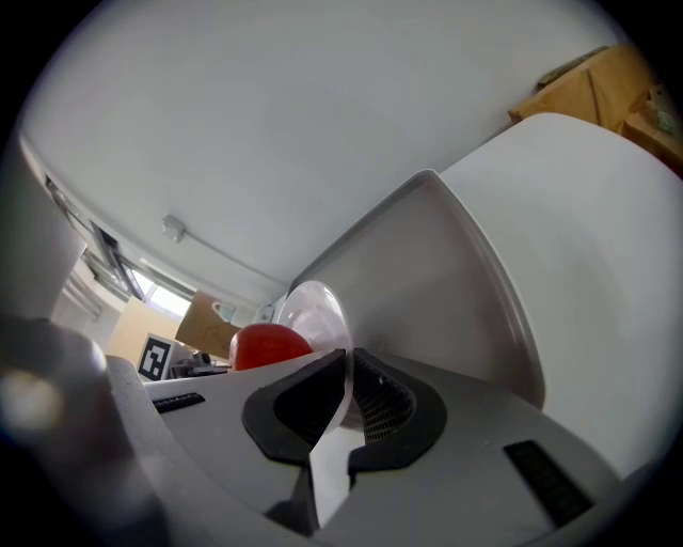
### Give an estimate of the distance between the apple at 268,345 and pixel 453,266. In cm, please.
around 16.9 cm

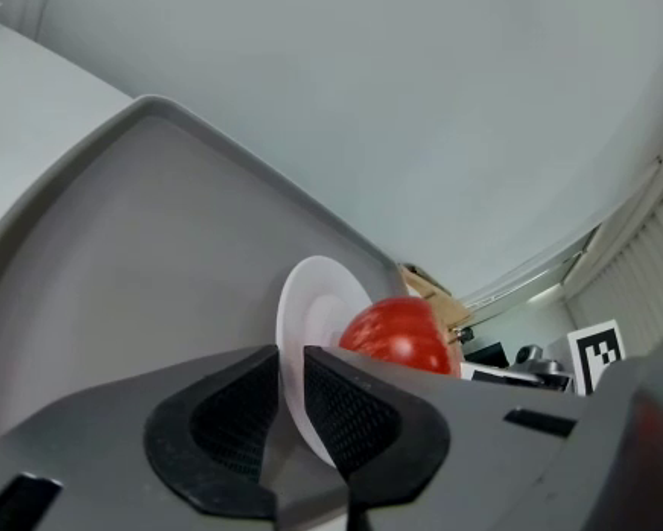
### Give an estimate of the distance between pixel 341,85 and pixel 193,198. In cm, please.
around 28.3 cm

